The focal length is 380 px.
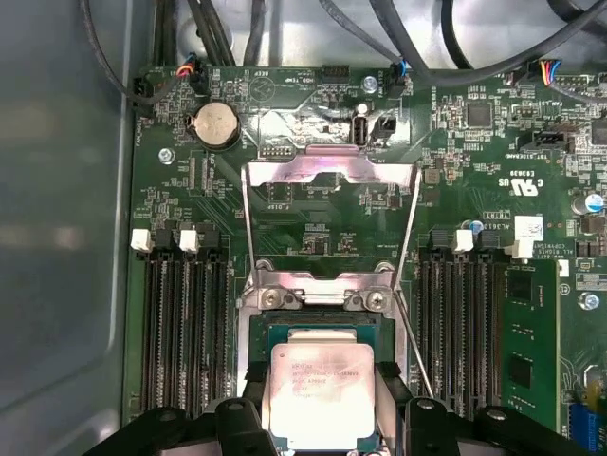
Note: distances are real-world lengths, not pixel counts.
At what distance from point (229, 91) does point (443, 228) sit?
0.389ft

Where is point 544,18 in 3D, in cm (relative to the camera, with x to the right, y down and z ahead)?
(12.5, -11.0, 19.1)

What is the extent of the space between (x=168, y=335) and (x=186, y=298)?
0.061 feet

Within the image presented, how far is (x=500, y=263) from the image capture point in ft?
0.534

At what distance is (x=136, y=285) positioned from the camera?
0.170 metres

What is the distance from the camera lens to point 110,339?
163 millimetres

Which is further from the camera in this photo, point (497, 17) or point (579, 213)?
point (497, 17)

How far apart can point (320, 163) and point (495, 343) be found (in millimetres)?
110

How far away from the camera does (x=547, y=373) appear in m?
0.138

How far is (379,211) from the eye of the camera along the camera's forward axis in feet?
0.568

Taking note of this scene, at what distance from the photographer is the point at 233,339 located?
0.554 ft

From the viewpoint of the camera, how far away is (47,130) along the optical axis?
4.82 inches

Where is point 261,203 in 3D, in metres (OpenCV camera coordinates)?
(-0.018, -0.013, 0.174)

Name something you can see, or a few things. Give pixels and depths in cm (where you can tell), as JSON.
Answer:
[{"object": "thin wire locking lever", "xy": [413, 341]}, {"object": "cpu cover", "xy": [331, 168], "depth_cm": 17.2}]

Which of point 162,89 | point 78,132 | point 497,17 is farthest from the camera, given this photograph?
point 497,17

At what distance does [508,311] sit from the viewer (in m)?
0.158

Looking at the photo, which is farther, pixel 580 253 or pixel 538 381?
pixel 580 253

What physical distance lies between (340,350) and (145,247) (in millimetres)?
92
